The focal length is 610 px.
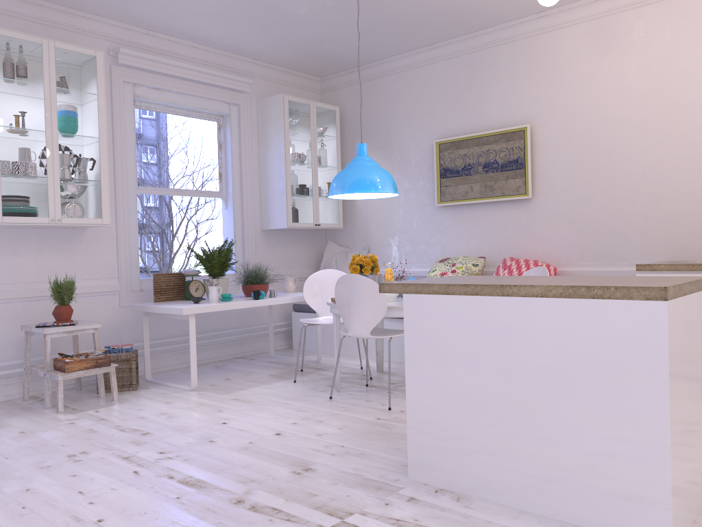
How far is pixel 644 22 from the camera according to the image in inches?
182

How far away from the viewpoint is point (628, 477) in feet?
6.61

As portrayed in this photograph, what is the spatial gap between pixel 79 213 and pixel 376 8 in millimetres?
2790

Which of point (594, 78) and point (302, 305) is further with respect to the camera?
point (302, 305)

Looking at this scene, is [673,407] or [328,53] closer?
[673,407]

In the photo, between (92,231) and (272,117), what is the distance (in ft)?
6.87

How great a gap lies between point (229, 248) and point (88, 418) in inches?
72.2

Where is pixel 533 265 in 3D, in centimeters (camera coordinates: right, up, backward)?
(150, -2, -500)

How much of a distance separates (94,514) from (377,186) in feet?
9.42

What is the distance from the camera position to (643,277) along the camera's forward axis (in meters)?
2.47

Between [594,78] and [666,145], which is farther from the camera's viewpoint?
[594,78]

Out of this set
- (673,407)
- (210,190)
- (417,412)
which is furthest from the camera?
(210,190)

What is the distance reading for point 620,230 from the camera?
15.7 feet

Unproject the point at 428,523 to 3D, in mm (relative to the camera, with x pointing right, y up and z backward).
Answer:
(279, -933, -2181)

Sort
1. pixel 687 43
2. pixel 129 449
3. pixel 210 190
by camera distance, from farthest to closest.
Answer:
pixel 210 190 > pixel 687 43 > pixel 129 449

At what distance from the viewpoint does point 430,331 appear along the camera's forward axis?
2.52 metres

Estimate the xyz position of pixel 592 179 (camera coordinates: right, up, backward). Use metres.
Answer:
(1.95, 0.68, -4.91)

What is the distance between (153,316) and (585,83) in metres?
3.93

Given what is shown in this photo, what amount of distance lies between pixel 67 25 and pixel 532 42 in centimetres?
379

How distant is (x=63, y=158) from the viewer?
14.2 feet

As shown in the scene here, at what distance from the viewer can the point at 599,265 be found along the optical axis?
490 cm

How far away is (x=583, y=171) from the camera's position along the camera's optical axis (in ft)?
16.3

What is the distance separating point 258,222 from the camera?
6177 millimetres
